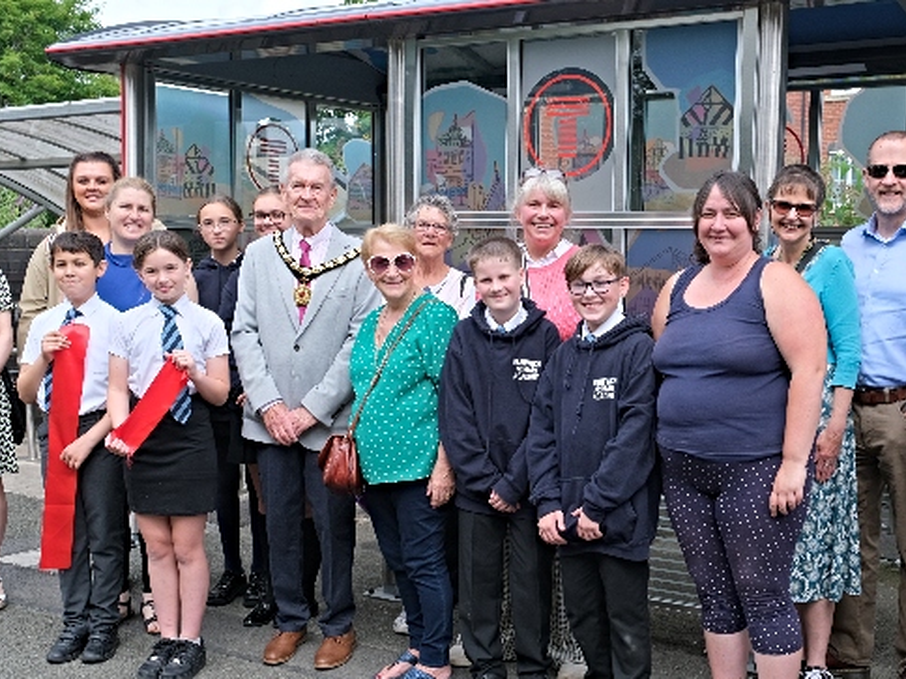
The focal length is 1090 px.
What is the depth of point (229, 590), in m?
5.145
